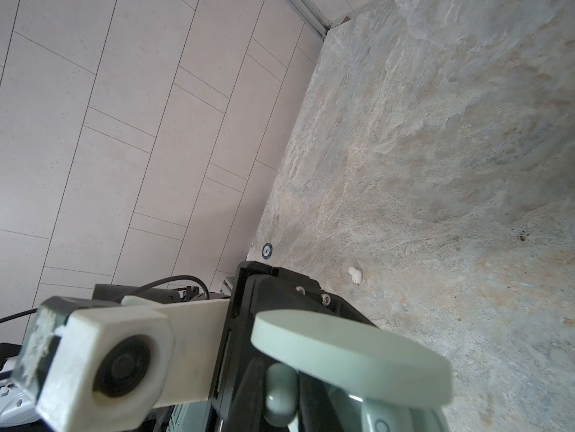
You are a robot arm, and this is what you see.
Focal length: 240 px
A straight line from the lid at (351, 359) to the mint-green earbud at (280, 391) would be 3.3 cm long.
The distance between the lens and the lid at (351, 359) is 5.4 cm.
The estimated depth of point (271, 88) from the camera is 69.8 cm.
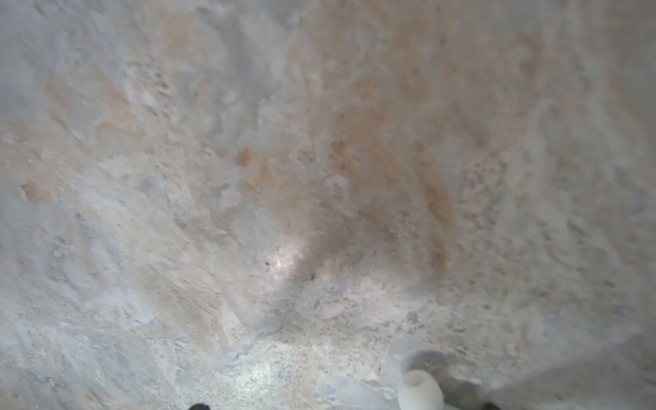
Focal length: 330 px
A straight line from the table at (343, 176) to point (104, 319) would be 12.3 cm long.
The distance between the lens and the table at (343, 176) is 8.0 cm.
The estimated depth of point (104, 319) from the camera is 13.6 cm.
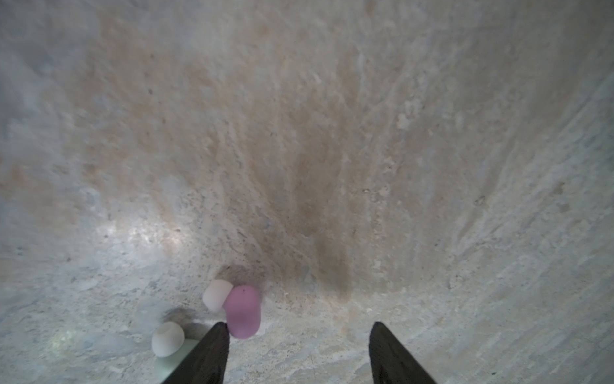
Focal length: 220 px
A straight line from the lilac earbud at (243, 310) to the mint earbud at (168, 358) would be 3.7 cm long.
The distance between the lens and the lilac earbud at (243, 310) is 8.7 cm.
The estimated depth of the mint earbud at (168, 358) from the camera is 8.4 cm.
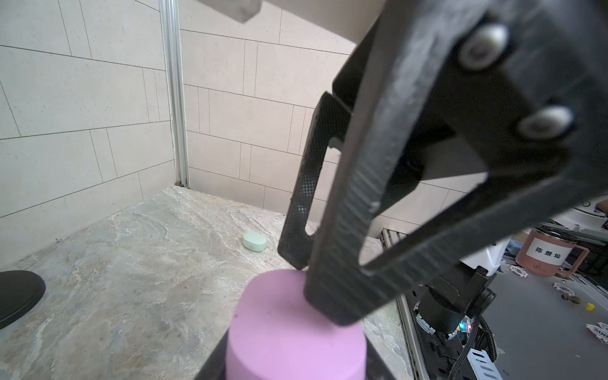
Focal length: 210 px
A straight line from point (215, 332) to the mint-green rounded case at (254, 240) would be 20.5 cm long.
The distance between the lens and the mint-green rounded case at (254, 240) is 51.0 cm.
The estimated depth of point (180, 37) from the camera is 61.1 cm.
